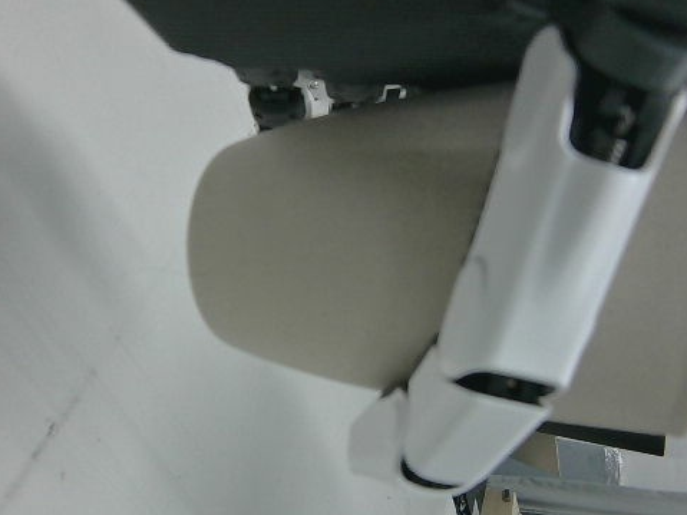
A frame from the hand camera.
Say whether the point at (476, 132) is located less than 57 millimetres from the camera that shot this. No
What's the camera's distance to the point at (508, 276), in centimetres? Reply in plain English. The point at (508, 276) is at a depth of 7.9 centimetres.
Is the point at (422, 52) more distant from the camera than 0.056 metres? Yes
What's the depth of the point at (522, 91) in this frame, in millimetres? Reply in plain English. The z-distance from the camera to the point at (522, 91) is 76 millimetres.
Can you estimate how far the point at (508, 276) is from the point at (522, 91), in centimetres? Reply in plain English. In the real scene, the point at (522, 91) and the point at (508, 276) are separated by 2.2 centimetres, point to point.
